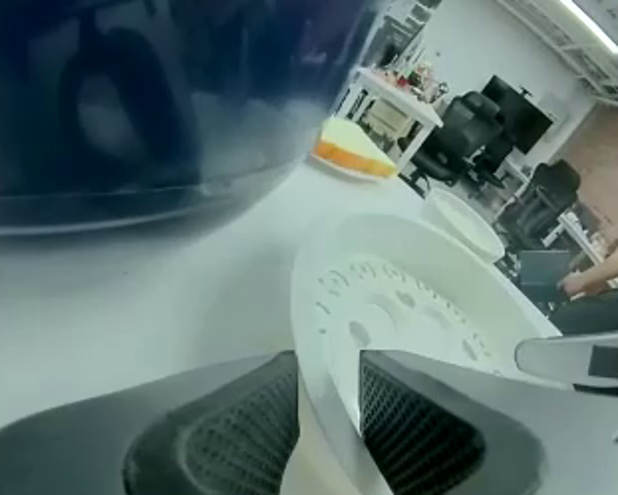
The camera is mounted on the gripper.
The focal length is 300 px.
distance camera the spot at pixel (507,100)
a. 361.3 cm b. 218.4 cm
a

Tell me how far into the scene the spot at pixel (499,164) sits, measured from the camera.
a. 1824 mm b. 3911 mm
b

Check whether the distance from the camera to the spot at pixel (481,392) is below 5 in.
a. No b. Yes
b

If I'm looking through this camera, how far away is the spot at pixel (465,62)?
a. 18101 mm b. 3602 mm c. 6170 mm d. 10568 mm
b

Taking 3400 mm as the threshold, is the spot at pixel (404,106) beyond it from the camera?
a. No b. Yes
a

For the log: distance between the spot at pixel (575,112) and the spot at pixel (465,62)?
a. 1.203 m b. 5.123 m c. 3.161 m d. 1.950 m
d

